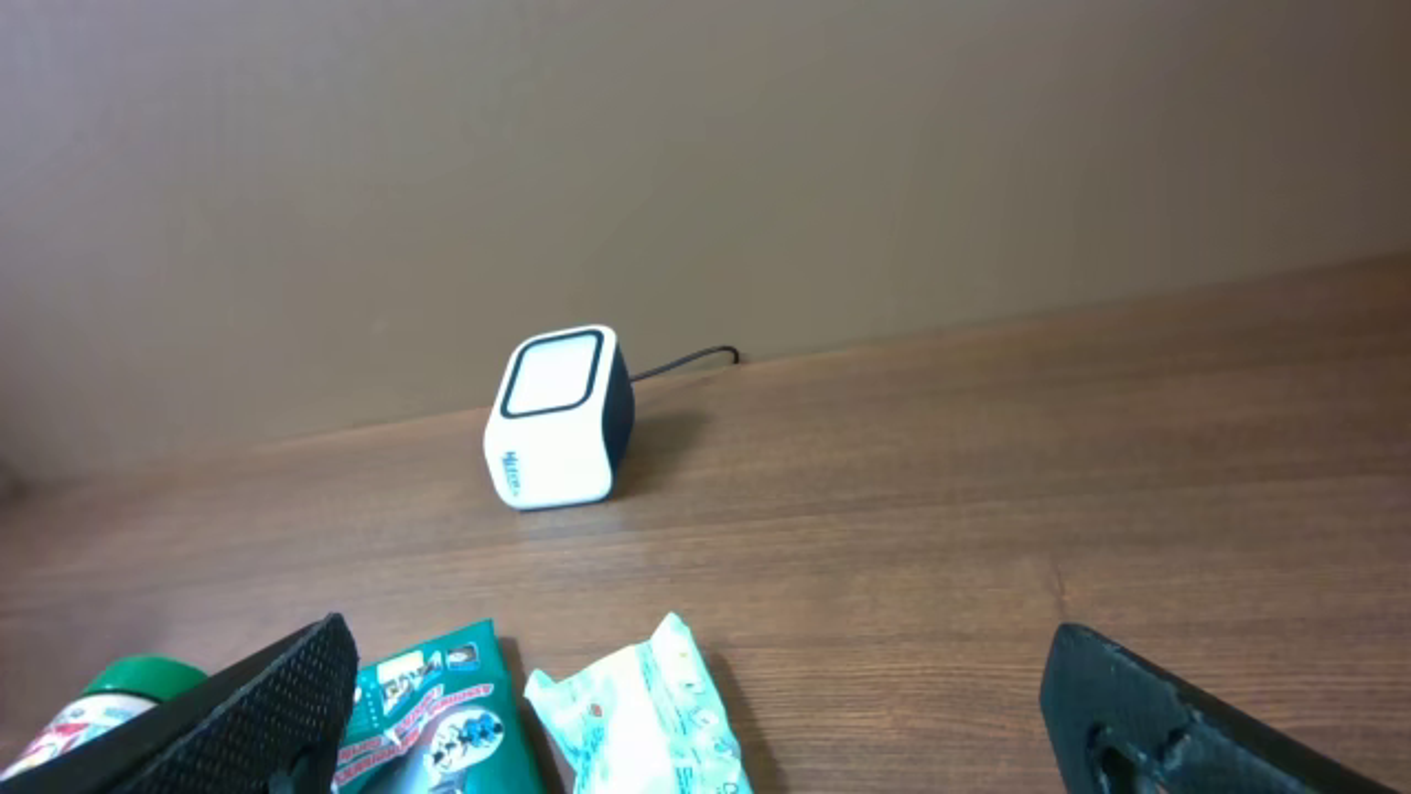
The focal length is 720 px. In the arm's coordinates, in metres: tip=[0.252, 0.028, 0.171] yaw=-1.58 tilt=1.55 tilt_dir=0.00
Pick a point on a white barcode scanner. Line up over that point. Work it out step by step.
White barcode scanner: at (565, 409)
Where the gripper would land: below the picture
Error right in the picture ≈ -0.127 m
Error up in the picture ≈ 0.367 m
Picture right, in the arm's axes = (cos(yaw), sin(yaw)) = (cos(-1.58), sin(-1.58)) = (-0.009, -1.000)
Picture up, in the arm's axes = (-sin(yaw), cos(yaw)) = (1.000, -0.009)
Move = error right × picture right + error up × picture up = -0.127 × (-0.009, -1.000) + 0.367 × (1.000, -0.009) = (0.368, 0.124) m
Target = tip + move = (0.252, 0.028) + (0.368, 0.124) = (0.620, 0.152) m
Distance to move = √(0.368² + 0.124²) = 0.388 m
Already lined up (within 0.02 m)? 0.388 ≥ 0.02, so no
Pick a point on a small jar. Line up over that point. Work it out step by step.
Small jar: at (139, 682)
Where the gripper would land: below the picture
Error right in the picture ≈ -0.309 m
Error up in the picture ≈ 0.172 m
Picture right, in the arm's axes = (cos(yaw), sin(yaw)) = (cos(-1.58), sin(-1.58)) = (-0.009, -1.000)
Picture up, in the arm's axes = (-sin(yaw), cos(yaw)) = (1.000, -0.009)
Move = error right × picture right + error up × picture up = -0.309 × (-0.009, -1.000) + 0.172 × (1.000, -0.009) = (0.175, 0.307) m
Target = tip + move = (0.252, 0.028) + (0.175, 0.307) = (0.427, 0.335) m
Distance to move = √(0.175² + 0.307²) = 0.353 m
Already lined up (within 0.02 m)? 0.353 ≥ 0.02, so no
